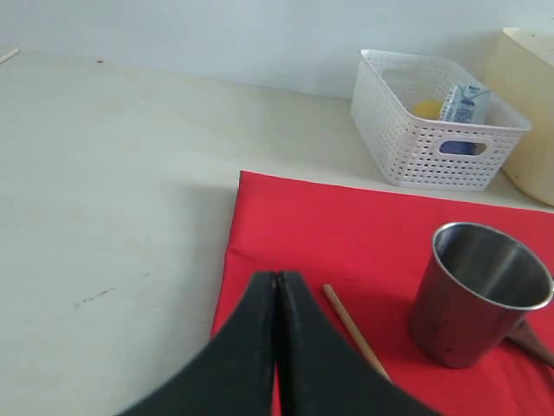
Which side of centre would the white basket seen at (402, 140) appear on in a copy of this photo wrongly mirrored left-to-right once, right or left? -> left
If the image is cropped to the columns between its left edge and the chopstick seen at (338, 305)'s center, is the cup seen at (483, 281)'s center inside the crop? -> no
If a caption for this image read 'the cup seen at (483, 281) is on the left, the chopstick seen at (338, 305) is on the right', would the caption contain an error? -> yes
Would the centre of the photo get closer to the white basket seen at (402, 140) if the white basket seen at (402, 140) were nudged slightly leftward? -> yes
